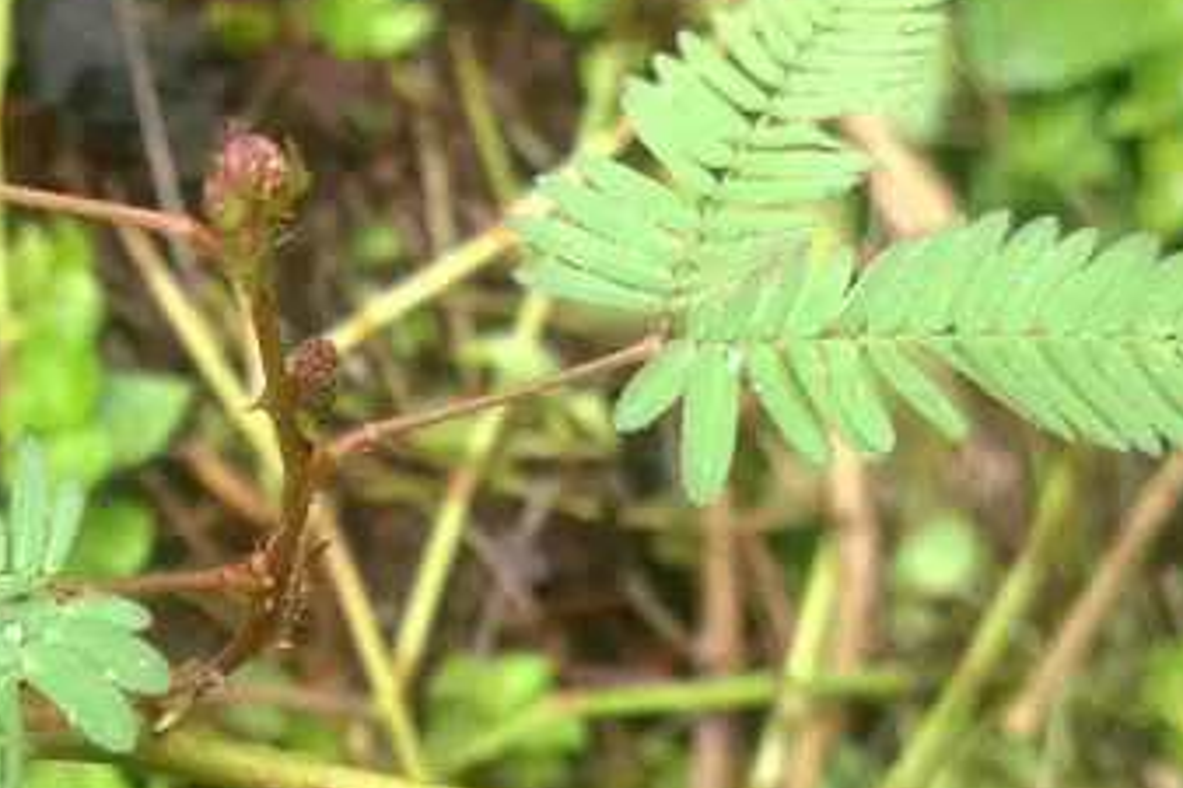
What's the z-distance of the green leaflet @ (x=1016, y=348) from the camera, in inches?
~4.8 in

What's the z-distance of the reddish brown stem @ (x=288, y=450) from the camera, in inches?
~4.8 in

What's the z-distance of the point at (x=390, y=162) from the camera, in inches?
~8.7 in

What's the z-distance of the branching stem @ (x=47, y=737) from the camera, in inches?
~5.3 in

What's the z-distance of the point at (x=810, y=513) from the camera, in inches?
~8.6 in

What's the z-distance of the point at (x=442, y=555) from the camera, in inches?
~8.2 in

